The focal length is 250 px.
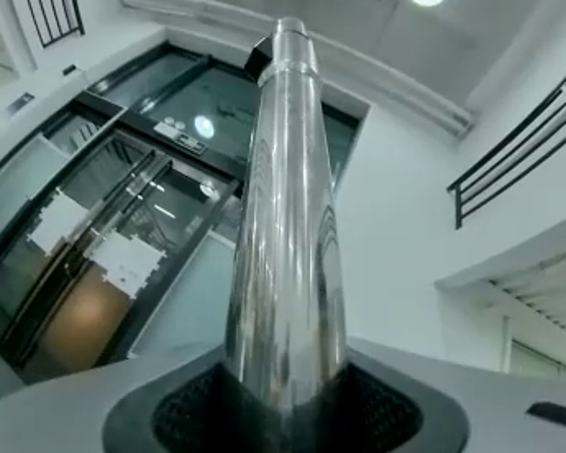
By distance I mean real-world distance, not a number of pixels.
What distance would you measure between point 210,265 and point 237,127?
5.868ft

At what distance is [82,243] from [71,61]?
279.3 centimetres

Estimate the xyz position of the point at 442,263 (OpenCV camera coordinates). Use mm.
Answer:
(1500, 359, 2112)

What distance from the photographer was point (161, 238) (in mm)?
2050

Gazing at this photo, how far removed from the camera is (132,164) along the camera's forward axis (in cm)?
229.0

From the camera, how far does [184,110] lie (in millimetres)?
2910

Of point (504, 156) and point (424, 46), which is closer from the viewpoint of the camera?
point (504, 156)

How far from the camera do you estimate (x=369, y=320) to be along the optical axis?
1.772m

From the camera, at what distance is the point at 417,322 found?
1.824 m

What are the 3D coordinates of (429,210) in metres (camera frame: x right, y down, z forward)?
(1.529, -0.155, 2.387)

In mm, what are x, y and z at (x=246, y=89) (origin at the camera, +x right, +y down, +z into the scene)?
(-529, -2003, 3324)

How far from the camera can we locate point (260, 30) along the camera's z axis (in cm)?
301.7

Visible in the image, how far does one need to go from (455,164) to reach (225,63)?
12.125 feet

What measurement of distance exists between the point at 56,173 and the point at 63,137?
77.1 cm

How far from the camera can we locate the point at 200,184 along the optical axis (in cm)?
236.9

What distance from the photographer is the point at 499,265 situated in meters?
1.532

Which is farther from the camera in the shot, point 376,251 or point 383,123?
point 383,123

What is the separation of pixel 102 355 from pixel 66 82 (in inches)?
125.29

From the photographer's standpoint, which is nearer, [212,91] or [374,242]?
[374,242]

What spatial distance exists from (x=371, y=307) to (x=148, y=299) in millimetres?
1739

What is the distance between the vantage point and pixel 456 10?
2.256 metres
